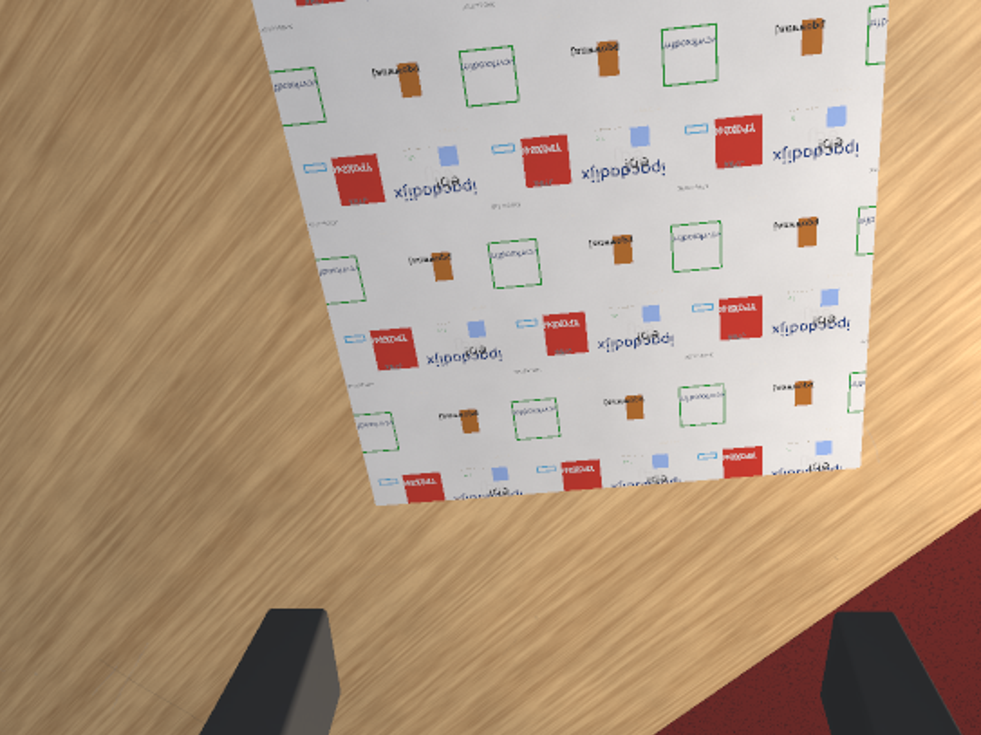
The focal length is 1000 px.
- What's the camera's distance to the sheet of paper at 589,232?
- 37.2 centimeters
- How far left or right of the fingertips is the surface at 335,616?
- 11.4 centimeters to the left
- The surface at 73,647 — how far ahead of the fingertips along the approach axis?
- 27.4 centimeters
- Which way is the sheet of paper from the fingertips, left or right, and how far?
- 0.4 centimeters to the right
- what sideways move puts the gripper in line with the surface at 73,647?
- 24.4 centimeters to the left
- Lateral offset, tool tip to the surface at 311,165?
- 9.7 centimeters to the left
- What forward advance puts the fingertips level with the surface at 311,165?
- 27.3 centimeters
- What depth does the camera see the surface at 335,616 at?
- 47.2 centimeters
